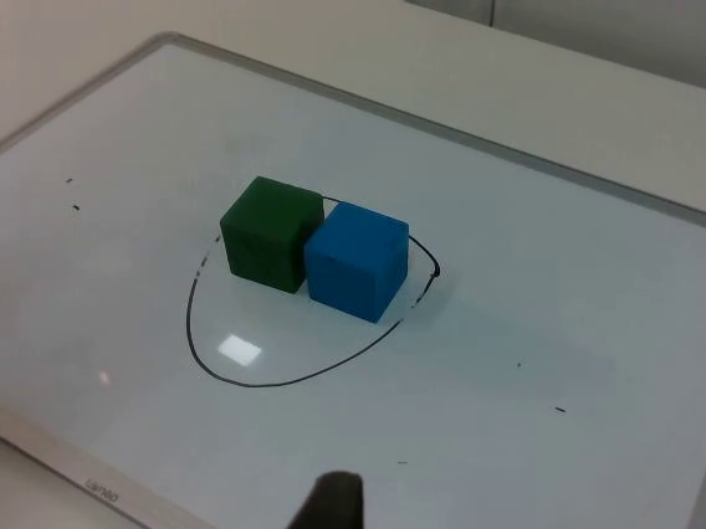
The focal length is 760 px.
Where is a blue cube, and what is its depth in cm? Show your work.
Pixel: (357, 253)
Opposite edges: (338, 308), (372, 211)
Size in the image = √((372 − 338)² + (308 − 211)²) = 103 px
True size ≈ 6.6 cm
Depth = focal length × true size / size in the image = 760 × 6.6 / 103 = 48.7 cm
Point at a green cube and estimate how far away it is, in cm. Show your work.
Pixel: (266, 229)
Opposite edges: (252, 279), (283, 183)
Size in the image = √((283 − 252)² + (279 − 183)²) = 101 px
True size ≈ 6.6 cm
Depth = focal length × true size / size in the image = 760 × 6.6 / 101 = 49.7 cm
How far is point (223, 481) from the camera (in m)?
0.415
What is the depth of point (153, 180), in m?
0.583
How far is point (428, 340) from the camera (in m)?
0.480
